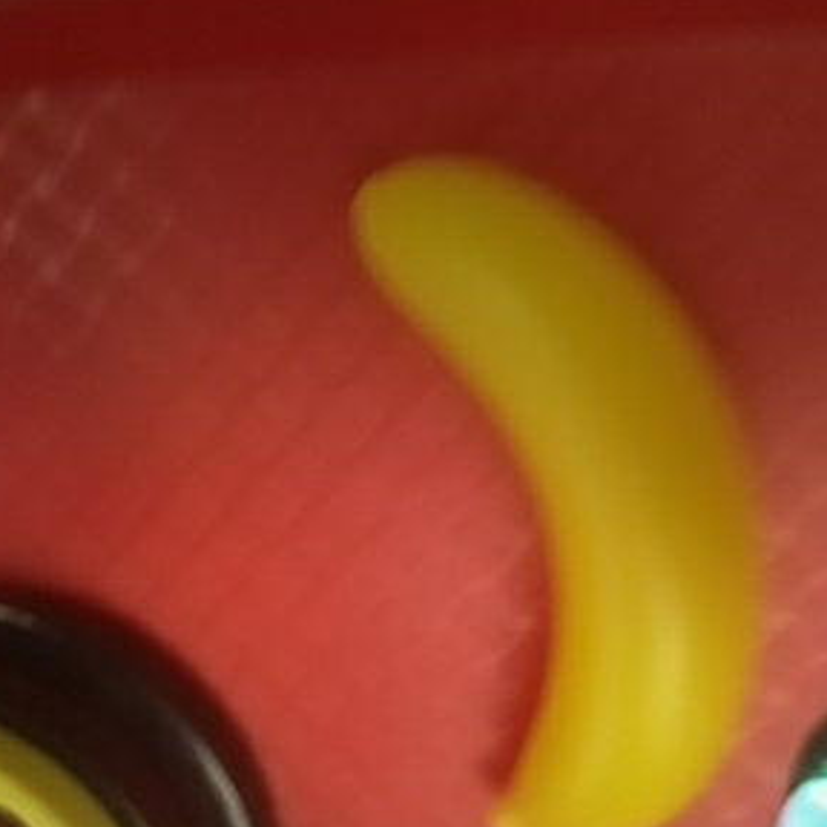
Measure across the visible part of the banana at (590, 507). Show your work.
True size ≈ 8.4 cm
Edges: (512, 174), (664, 823)
Apparent size = sqrt((664 - 512)^2 + (823 - 174)^2) = 667 px
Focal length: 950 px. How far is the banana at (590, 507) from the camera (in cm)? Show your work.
Depth = focal length * true size / apparent size = 950 * 8.4 / 667 = 12.0 cm
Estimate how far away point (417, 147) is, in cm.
12.5
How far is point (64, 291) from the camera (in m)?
0.132
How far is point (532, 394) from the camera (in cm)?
11.3
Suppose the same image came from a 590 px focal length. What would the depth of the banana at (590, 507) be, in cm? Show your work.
Depth = focal length * true size / apparent size = 590 * 8.4 / 667 = 7.4 cm
